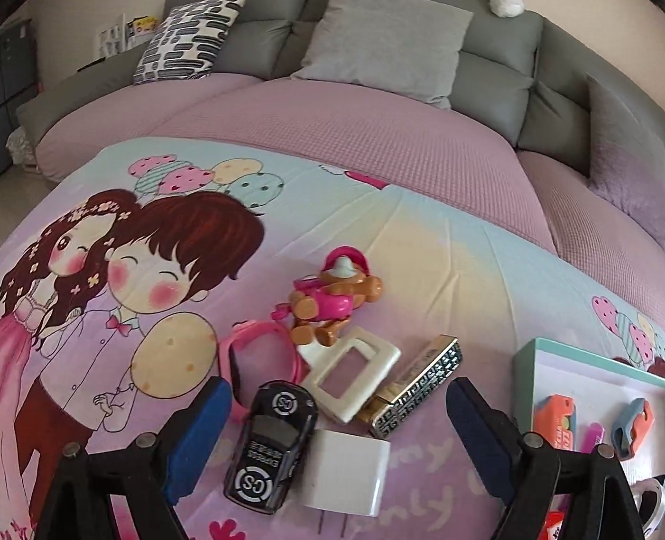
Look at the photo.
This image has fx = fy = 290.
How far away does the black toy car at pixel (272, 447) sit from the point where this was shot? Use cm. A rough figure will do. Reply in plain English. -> The black toy car at pixel (272, 447) sits about 11 cm away.
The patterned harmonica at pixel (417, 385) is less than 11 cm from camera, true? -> no
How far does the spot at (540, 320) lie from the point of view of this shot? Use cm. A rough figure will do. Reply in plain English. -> It's 21 cm away.
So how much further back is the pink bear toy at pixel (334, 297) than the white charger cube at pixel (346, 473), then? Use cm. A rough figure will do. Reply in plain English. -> Around 4 cm deeper.
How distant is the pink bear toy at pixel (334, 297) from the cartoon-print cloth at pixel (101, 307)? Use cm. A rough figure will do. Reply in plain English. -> Around 19 cm.
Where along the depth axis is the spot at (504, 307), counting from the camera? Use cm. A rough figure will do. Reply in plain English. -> That's 22 cm.
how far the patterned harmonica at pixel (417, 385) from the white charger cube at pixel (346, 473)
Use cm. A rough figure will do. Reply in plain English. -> Straight line: 7 cm.
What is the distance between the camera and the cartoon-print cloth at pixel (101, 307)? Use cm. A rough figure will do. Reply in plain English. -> 18 cm, roughly.
